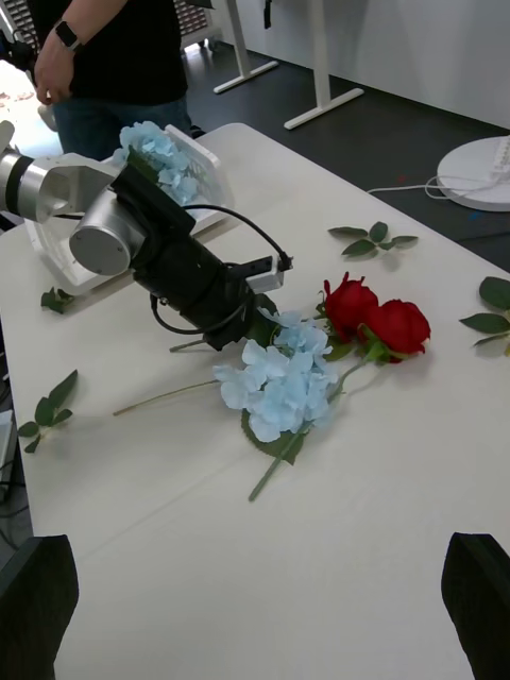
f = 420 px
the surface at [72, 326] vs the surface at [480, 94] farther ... surface at [480, 94]
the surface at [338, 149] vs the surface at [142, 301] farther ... surface at [338, 149]
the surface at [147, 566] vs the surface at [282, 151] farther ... surface at [282, 151]
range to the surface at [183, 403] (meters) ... 0.582
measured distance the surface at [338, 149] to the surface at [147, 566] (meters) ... 2.389
